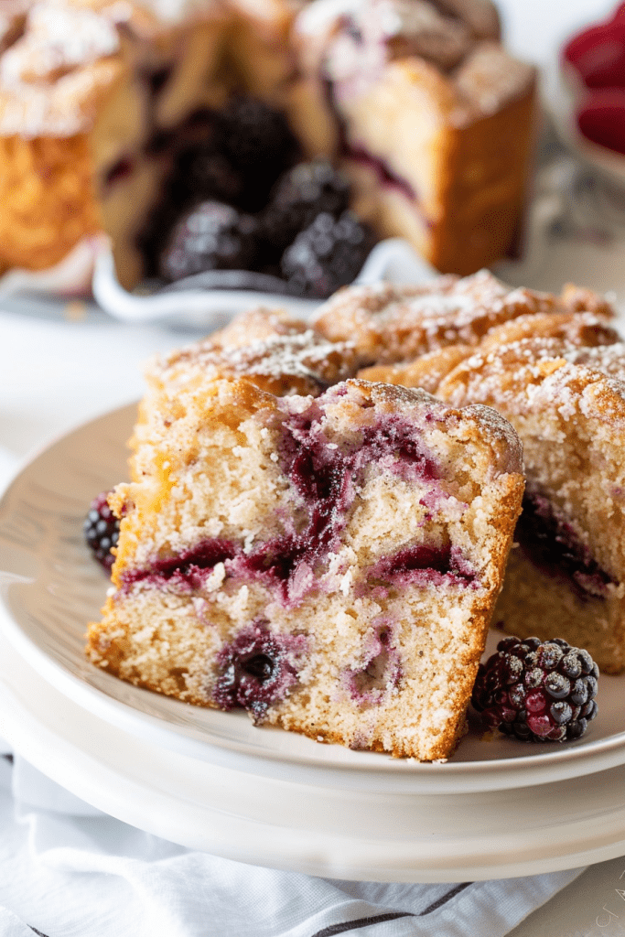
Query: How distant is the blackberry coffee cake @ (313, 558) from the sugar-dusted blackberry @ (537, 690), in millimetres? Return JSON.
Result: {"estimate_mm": 54}
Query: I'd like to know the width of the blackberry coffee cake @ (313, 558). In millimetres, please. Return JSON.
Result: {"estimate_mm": 81}
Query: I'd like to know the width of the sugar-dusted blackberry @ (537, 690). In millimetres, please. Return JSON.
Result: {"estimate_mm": 21}
